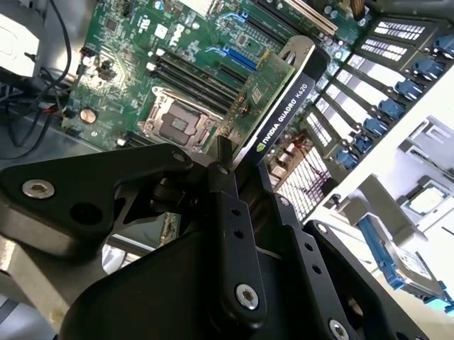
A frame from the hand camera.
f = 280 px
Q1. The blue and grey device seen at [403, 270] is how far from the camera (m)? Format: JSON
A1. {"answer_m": 0.378}

